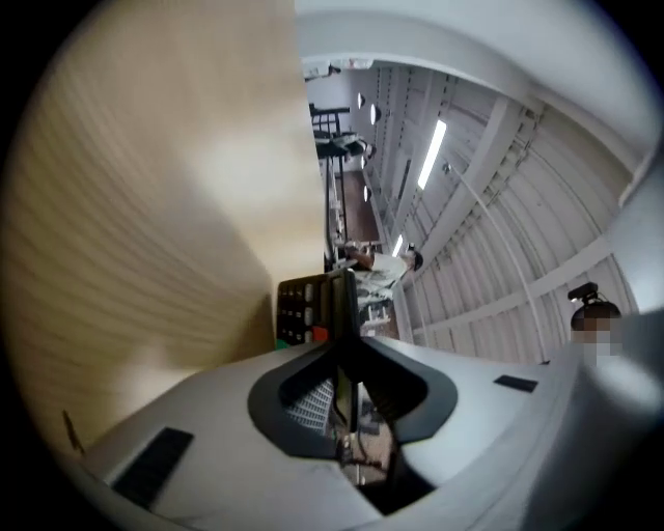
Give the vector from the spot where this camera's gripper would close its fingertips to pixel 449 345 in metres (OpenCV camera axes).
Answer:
(2.189, 1.750, 2.561)

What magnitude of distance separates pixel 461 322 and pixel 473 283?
2.315 feet

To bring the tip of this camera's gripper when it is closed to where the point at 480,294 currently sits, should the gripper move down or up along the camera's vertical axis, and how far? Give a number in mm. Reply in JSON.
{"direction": "down", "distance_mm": 508}

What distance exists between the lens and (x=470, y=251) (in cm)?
229.4

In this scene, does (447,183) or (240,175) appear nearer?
(240,175)

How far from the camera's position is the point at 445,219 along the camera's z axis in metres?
2.496

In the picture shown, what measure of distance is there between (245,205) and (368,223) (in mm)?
4736

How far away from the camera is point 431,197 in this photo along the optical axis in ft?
10.220

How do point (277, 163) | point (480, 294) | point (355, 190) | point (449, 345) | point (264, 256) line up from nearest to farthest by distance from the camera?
point (264, 256) → point (277, 163) → point (480, 294) → point (449, 345) → point (355, 190)

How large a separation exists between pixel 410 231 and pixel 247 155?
4563 mm

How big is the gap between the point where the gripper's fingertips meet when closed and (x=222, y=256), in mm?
128

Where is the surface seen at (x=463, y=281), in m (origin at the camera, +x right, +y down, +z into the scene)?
(2.209, 0.405, 2.501)

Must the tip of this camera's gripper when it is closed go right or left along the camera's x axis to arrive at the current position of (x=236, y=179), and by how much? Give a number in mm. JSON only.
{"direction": "left", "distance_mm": 119}

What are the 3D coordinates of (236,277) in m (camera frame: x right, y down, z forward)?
(-0.105, 0.017, 0.133)

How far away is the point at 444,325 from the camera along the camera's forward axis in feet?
9.030

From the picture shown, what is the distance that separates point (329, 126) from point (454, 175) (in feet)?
8.721

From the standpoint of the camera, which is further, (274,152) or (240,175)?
(274,152)

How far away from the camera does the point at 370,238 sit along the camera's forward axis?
15.385 feet

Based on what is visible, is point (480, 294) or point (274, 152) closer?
point (274, 152)

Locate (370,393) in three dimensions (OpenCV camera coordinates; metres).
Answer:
(0.016, 0.084, 0.080)

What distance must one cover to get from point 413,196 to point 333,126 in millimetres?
2587

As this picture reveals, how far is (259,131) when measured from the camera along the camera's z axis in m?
0.165

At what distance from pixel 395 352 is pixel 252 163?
0.775 ft

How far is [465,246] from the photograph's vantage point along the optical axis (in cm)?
242.3

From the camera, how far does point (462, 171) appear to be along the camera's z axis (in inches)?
82.40

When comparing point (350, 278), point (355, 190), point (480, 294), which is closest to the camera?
point (350, 278)

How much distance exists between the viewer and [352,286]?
0.107 metres
